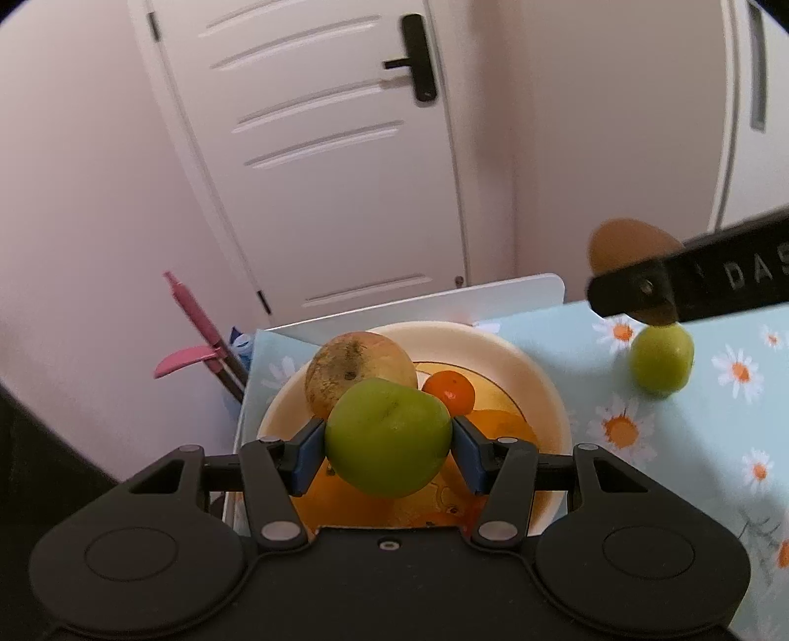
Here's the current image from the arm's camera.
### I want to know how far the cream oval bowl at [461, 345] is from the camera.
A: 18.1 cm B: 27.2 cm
B: 27.2 cm

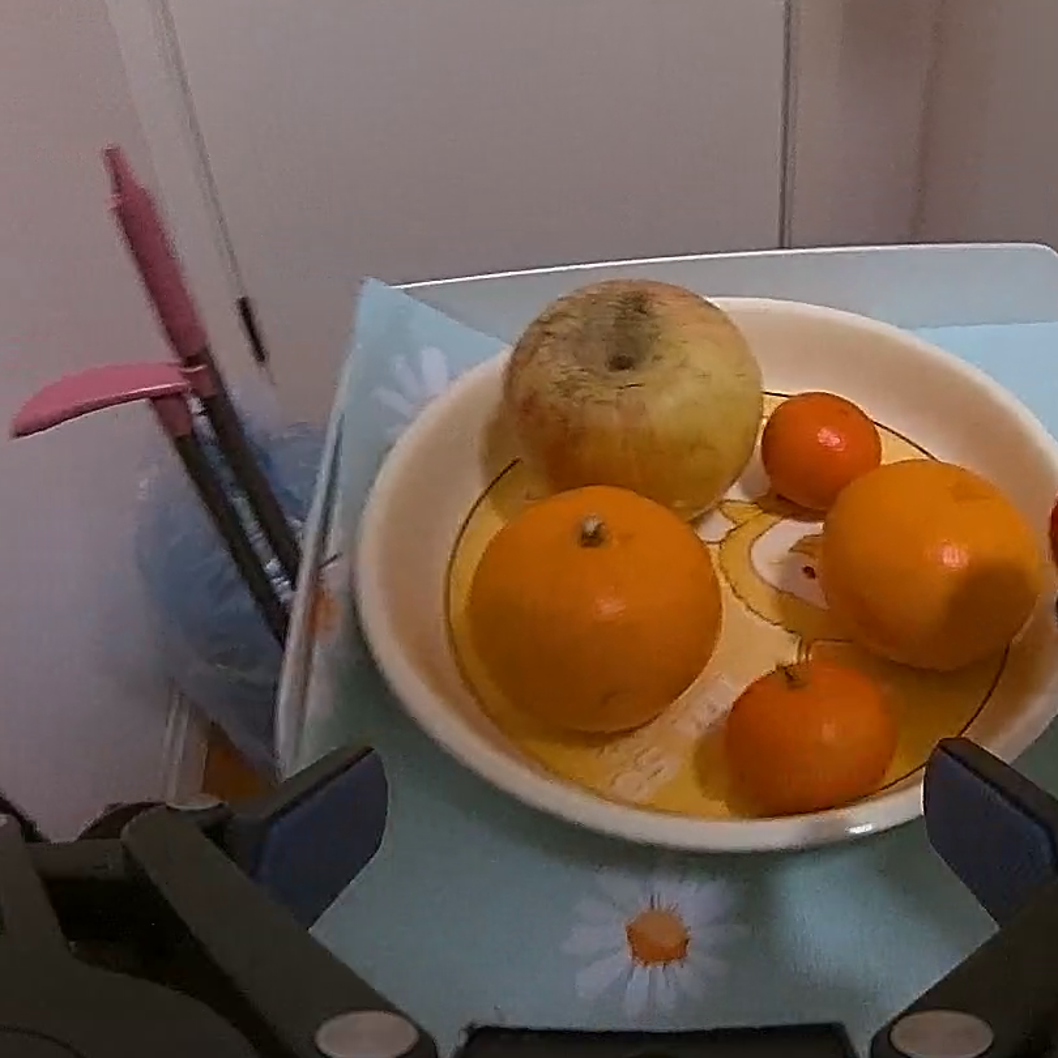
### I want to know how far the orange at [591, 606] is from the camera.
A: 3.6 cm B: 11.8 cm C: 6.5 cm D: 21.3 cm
D: 21.3 cm

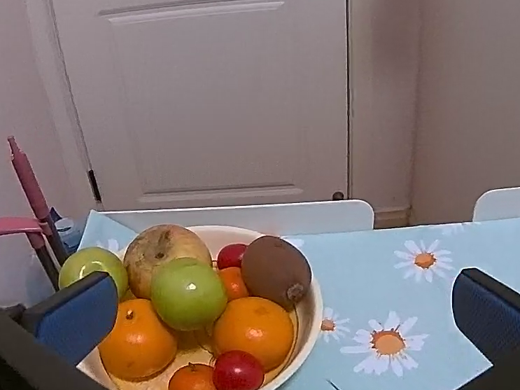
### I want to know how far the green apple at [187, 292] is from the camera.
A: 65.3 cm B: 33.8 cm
B: 33.8 cm

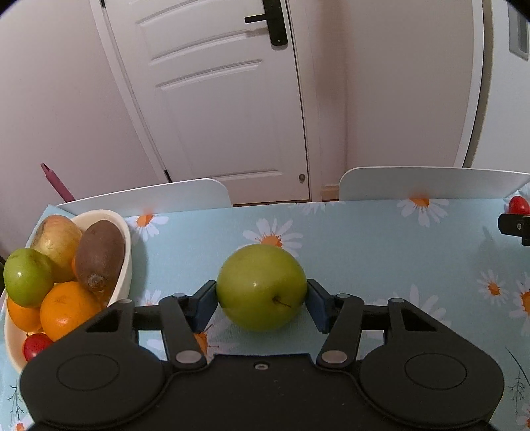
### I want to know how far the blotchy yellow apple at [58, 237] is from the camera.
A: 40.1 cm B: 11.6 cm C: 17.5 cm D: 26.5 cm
C: 17.5 cm

